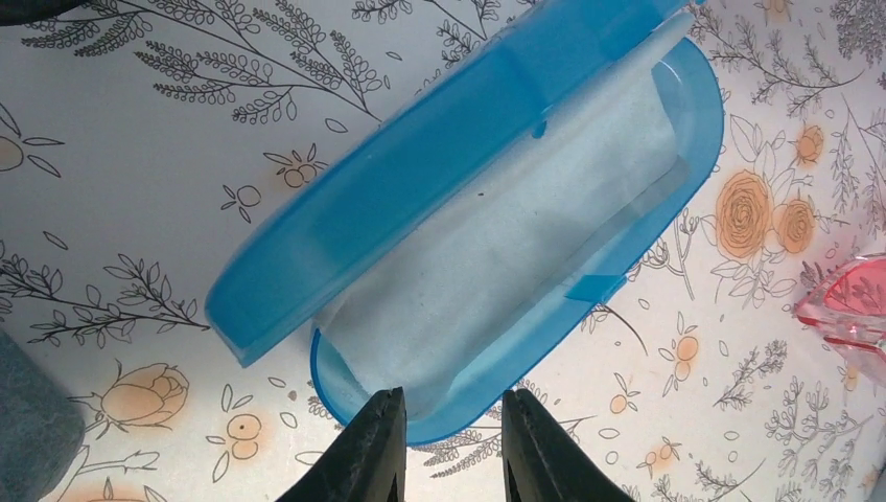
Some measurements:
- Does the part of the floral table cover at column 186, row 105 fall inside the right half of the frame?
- no
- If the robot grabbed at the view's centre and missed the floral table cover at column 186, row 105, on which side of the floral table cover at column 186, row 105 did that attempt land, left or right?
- right
